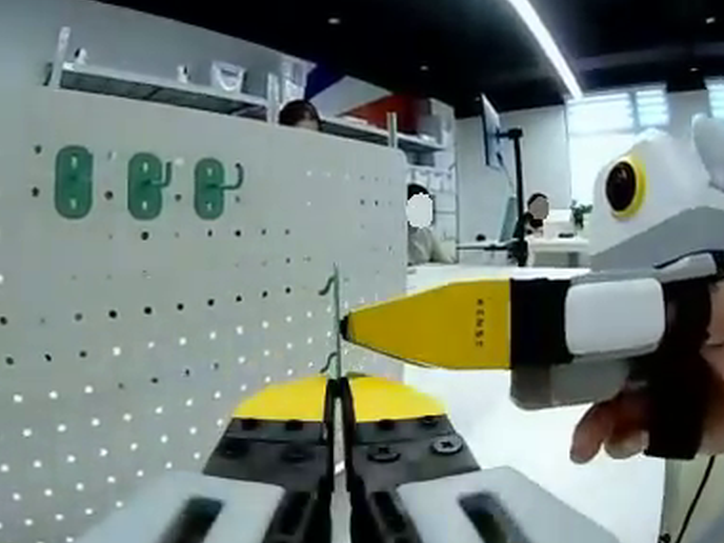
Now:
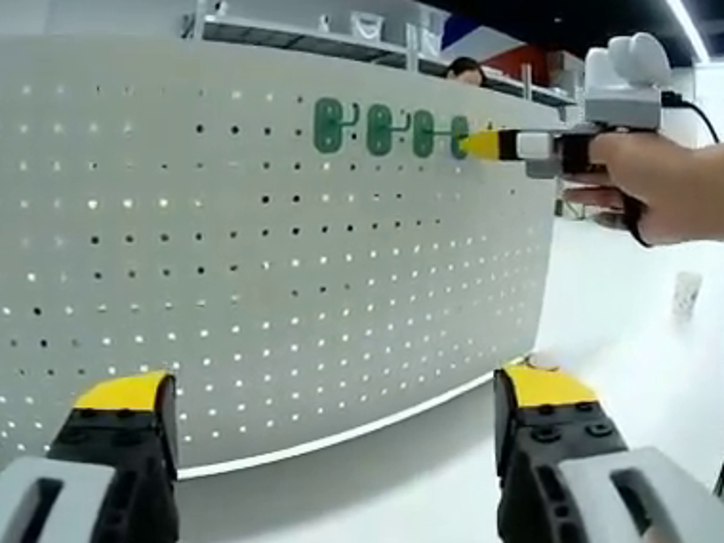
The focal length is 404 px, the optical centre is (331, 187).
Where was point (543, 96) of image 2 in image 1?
[409, 143]
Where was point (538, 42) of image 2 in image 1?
[404, 91]
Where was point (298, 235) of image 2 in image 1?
[43, 324]
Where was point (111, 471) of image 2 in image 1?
on the gripper
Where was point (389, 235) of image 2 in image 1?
[170, 321]
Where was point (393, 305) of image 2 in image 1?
[191, 406]
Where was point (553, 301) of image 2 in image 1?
hidden
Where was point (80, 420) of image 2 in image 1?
on the gripper
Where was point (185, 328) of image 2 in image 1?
out of view
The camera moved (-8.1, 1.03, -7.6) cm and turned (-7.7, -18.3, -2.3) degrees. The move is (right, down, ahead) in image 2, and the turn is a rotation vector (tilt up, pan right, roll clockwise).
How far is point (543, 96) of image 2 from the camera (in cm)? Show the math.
In image 1: (409, 143)
Lens distortion: too large to triangulate
Depth by eye: about 354.0 cm
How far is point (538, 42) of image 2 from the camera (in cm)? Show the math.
In image 1: (404, 91)
Lens distortion: too large to triangulate
Depth by eye: about 428.0 cm
